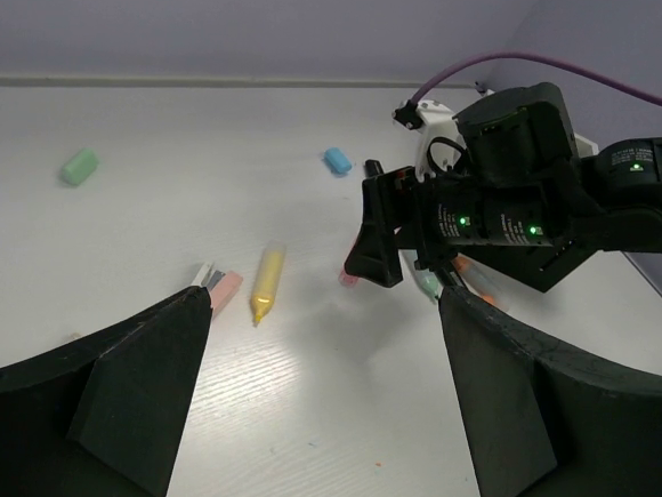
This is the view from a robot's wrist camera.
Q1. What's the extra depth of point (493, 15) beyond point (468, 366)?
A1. 72.9 centimetres

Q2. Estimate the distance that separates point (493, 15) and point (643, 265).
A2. 54.1 centimetres

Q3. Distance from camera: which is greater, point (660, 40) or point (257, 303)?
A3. point (660, 40)

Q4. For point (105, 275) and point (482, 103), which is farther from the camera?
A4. point (105, 275)

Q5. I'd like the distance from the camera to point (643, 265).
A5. 77.0 centimetres

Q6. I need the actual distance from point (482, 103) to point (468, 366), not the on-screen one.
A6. 26.7 centimetres

